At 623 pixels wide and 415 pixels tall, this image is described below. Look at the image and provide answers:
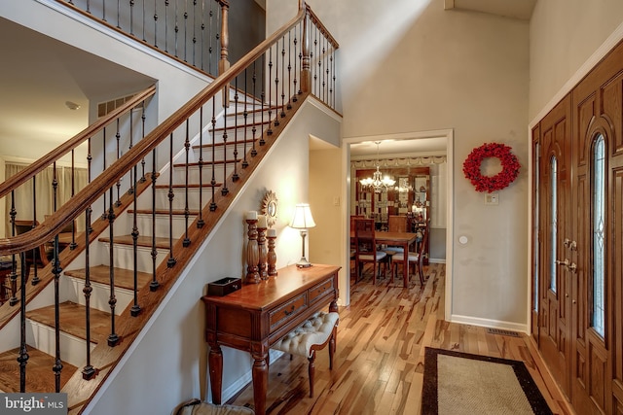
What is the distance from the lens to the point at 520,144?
3.44 m

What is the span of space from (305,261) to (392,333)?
1316 mm

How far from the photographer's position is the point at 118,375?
1.50m

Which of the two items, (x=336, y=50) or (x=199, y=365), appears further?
(x=336, y=50)

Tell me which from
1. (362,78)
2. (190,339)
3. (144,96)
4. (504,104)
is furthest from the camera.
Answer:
(362,78)

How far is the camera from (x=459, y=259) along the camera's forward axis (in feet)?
12.2

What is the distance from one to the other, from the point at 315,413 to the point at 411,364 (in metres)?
1.04

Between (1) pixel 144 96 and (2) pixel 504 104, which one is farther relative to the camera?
(2) pixel 504 104

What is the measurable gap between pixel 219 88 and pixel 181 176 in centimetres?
116

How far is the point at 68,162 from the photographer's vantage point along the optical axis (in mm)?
6852

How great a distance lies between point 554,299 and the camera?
2.51 metres

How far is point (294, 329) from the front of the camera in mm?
2369

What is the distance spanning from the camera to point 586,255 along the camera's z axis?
1872mm

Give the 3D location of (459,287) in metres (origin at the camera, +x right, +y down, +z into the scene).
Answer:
(1.67, 0.90, 3.71)

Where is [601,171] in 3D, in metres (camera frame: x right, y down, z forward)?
(1.53, -0.19, 1.74)

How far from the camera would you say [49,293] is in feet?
7.02

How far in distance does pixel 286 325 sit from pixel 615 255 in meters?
1.78

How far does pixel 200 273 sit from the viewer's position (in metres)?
1.99

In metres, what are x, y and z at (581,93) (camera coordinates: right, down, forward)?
(1.59, -0.67, 1.94)

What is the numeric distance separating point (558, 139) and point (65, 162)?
823 centimetres

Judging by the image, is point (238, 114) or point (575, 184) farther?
point (238, 114)

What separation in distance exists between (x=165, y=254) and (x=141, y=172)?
1346 mm

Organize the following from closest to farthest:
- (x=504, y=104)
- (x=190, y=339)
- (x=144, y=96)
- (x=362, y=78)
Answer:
(x=190, y=339)
(x=144, y=96)
(x=504, y=104)
(x=362, y=78)
